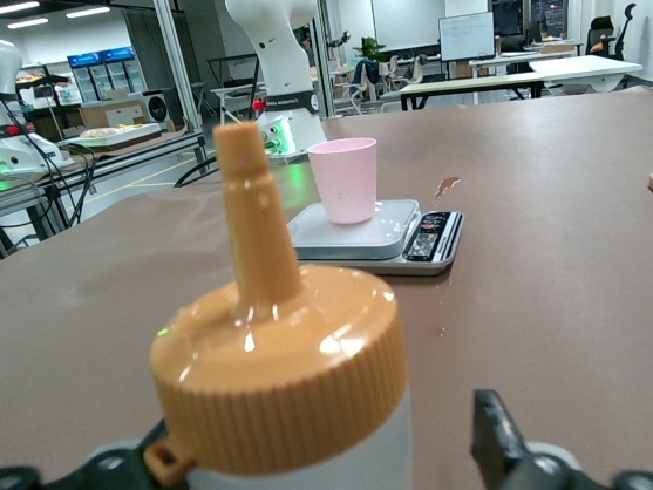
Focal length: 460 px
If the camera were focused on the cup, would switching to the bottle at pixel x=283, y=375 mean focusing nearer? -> yes
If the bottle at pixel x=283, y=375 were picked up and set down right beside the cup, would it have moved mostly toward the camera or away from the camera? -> away from the camera
